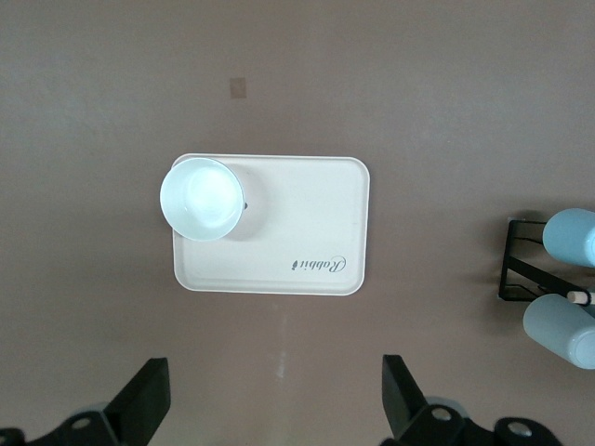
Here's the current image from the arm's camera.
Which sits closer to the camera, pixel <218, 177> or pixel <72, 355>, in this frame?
pixel <218, 177>
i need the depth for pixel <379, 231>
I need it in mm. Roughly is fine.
574
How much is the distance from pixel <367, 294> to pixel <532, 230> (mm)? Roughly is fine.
277
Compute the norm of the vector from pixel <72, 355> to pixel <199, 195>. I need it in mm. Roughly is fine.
373
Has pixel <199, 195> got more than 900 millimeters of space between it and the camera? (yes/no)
no
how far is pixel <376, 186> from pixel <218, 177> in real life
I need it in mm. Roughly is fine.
241
